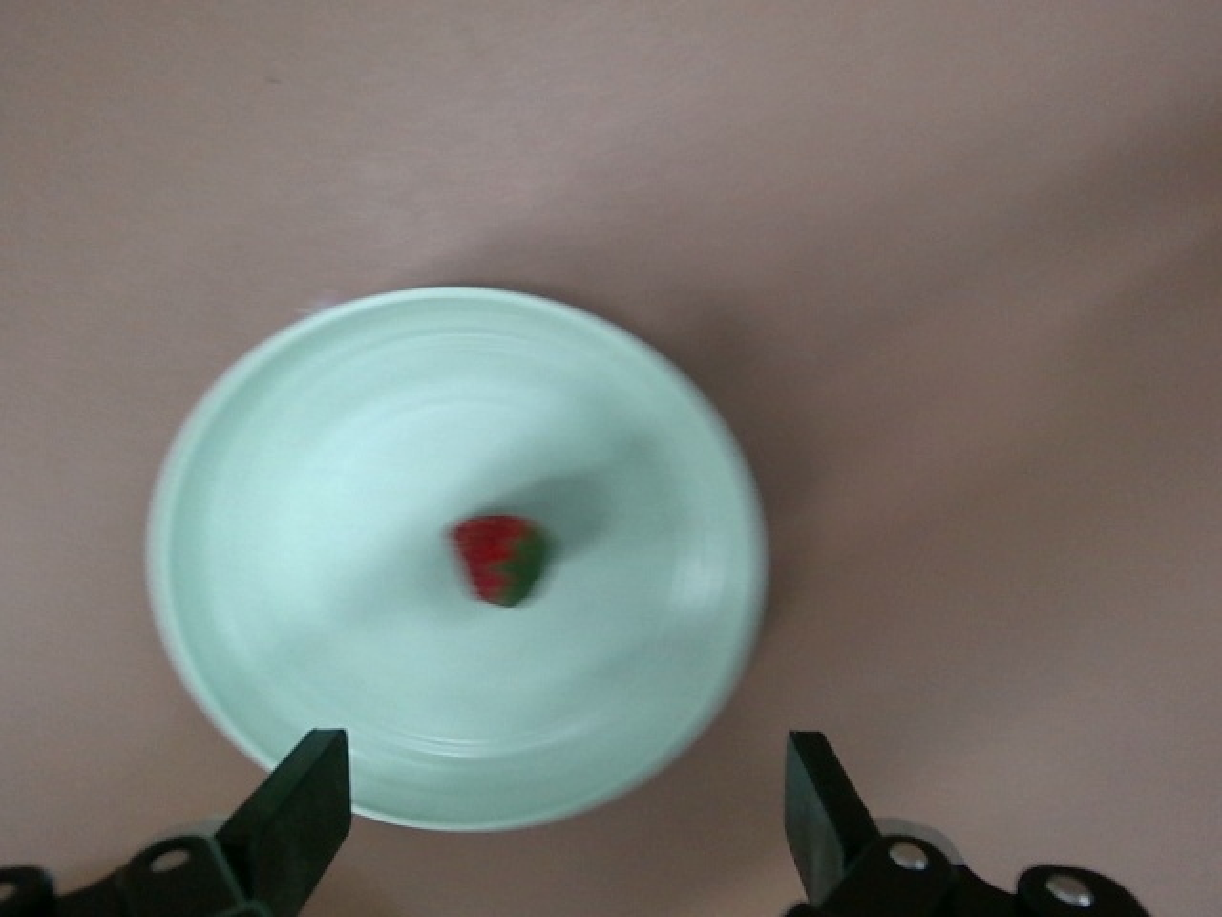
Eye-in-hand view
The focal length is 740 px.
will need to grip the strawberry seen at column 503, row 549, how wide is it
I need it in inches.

Around 1.2 inches across.

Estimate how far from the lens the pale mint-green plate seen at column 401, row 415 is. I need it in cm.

The camera is 24.8 centimeters from the pale mint-green plate seen at column 401, row 415.

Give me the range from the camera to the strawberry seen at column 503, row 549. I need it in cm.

Roughly 24.6 centimeters.

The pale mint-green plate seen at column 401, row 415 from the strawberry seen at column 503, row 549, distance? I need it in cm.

Close to 5.6 centimeters.

